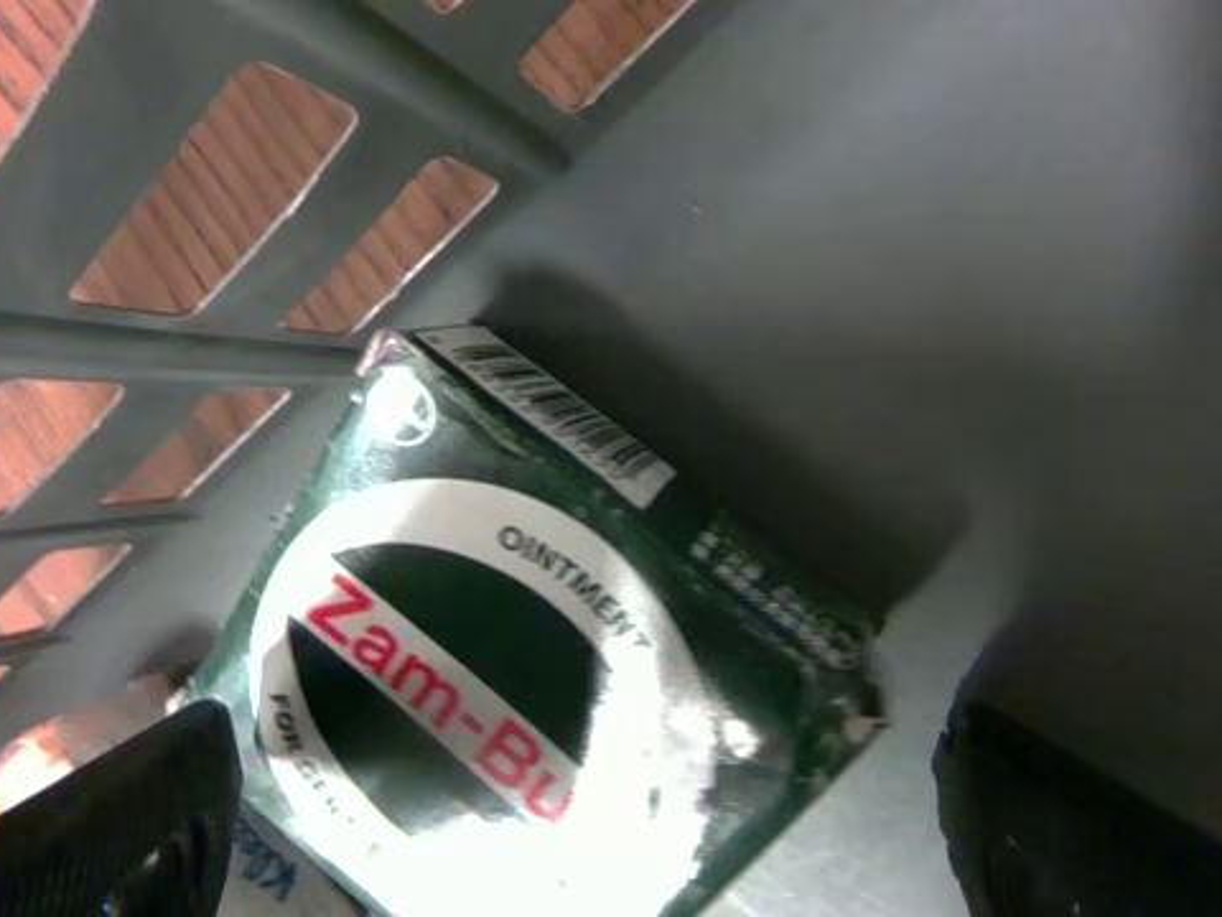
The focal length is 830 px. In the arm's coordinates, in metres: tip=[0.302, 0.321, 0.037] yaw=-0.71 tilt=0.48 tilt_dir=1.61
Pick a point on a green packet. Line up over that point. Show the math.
Green packet: pixel (543, 686)
Going straight down, the gripper lands at: (574, 752)
Gap right in the image ~ -0.001 m
Gap up in the image ~ 0.011 m
Image right, in the arm's axes = (cos(yaw), sin(yaw)) = (cos(-0.71), sin(-0.71)) = (0.758, -0.652)
Image up, in the arm's axes = (-sin(yaw), cos(yaw)) = (0.652, 0.758)
Move = gap right * image right + gap up * image up = -0.001 * (0.758, -0.652) + 0.011 * (0.652, 0.758) = (0.006, 0.009) m
New position = tip + move = (0.302, 0.321) + (0.006, 0.009) = (0.308, 0.330) m
Length of the move = sqrt(0.006**2 + 0.009**2) = 0.011 m
Lined up to begin with (within 0.02 m)? 0.011 < 0.02, so yes
